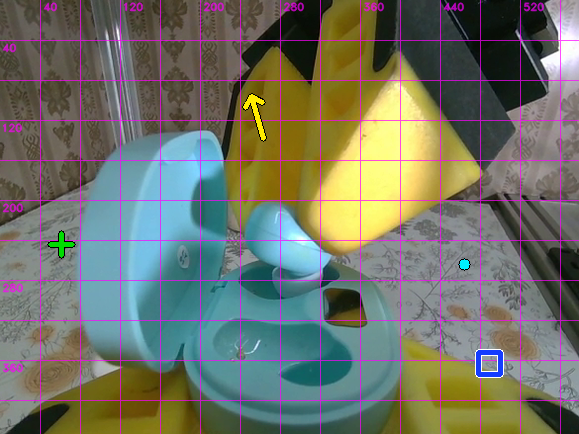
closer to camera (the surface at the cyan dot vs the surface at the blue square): The surface at the blue square.
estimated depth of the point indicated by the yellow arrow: 11.9 centimeters.
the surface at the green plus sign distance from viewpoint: 49.8 centimeters.
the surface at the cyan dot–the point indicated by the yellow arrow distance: 43.1 centimeters.
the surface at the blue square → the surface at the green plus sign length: 50.6 centimeters.
